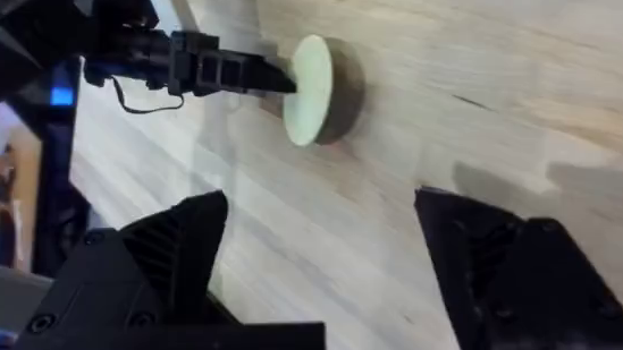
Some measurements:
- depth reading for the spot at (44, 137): 127.1 centimeters.
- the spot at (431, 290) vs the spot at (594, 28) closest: The spot at (594, 28).
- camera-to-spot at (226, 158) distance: 56.9 centimeters.
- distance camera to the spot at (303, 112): 44.4 centimeters.
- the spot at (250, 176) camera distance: 53.9 centimeters.
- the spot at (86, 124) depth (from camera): 86.7 centimeters.
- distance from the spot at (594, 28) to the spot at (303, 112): 26.2 centimeters.
